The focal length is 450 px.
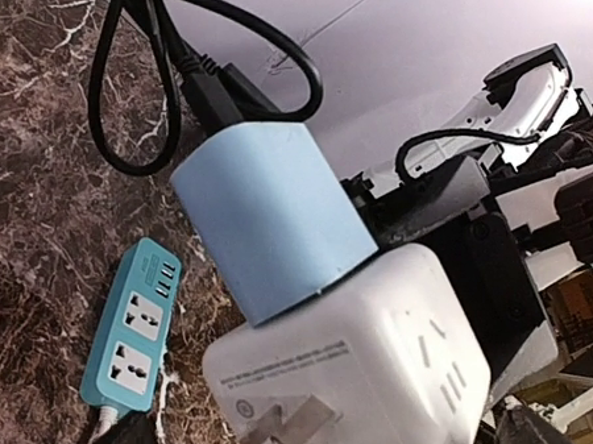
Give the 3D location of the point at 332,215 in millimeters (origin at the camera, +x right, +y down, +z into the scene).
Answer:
(9, -2, 107)

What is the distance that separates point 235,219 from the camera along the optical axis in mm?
101

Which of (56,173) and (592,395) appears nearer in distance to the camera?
(56,173)

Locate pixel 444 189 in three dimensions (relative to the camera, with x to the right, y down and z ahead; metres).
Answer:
(0.053, -0.012, 0.157)

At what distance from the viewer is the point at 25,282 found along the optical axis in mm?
313

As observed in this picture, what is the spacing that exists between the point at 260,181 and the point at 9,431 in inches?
11.16

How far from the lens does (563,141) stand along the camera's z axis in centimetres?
23.0

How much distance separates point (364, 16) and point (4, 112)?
1.730 feet

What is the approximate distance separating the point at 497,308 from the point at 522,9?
0.639m

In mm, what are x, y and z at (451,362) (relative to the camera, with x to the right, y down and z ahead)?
(38, 35, 104)

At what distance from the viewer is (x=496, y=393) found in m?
0.134

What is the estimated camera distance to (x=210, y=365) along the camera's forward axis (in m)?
0.106

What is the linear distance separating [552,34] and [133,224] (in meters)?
0.703

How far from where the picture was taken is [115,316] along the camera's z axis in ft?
1.093

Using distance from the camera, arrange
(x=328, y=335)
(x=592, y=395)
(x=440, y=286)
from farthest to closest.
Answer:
(x=592, y=395) → (x=440, y=286) → (x=328, y=335)

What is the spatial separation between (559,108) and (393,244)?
0.356 meters

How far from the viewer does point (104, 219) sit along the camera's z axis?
408 millimetres

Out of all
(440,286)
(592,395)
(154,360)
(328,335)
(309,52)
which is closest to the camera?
(328,335)

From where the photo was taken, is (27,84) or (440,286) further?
(27,84)

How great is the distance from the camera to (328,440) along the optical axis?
9.5cm

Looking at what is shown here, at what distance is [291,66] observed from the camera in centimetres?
71.4

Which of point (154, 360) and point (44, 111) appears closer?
point (154, 360)

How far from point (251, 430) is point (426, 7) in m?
0.685
